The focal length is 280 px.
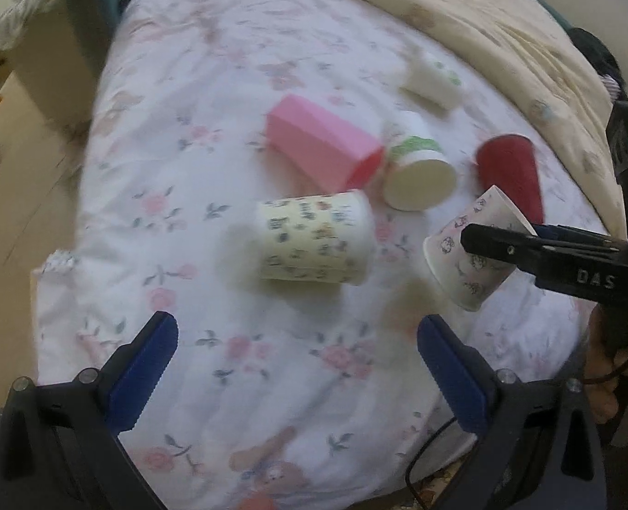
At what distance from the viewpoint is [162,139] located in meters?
0.22

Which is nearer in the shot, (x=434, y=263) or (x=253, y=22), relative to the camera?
(x=434, y=263)

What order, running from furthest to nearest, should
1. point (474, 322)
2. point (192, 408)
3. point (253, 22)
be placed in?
1. point (253, 22)
2. point (474, 322)
3. point (192, 408)

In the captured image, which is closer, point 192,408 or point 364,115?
point 192,408

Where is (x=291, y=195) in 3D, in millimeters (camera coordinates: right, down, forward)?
(-19, -51, 240)

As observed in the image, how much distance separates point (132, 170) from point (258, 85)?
0.17 m

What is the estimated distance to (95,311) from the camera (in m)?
0.16

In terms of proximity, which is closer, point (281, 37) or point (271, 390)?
point (271, 390)

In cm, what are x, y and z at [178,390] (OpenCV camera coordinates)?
(-8.9, 9.3, 16.0)

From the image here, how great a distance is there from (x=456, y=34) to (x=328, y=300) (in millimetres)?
519

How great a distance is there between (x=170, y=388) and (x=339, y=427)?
0.399 ft

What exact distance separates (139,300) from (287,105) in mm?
194

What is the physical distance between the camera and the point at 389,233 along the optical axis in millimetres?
255

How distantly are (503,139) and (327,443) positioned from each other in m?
0.34

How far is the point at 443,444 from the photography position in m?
0.20

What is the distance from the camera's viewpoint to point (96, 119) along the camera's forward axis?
0.21 metres

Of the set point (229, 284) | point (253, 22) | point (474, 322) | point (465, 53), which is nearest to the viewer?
point (229, 284)

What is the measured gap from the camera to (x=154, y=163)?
0.697ft

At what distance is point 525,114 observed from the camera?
1.194ft

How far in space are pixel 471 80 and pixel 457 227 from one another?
14.63 inches

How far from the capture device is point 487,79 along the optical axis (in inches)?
14.99

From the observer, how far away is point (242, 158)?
9.55 inches

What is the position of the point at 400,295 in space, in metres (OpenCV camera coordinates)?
(0.074, 0.036, 0.235)
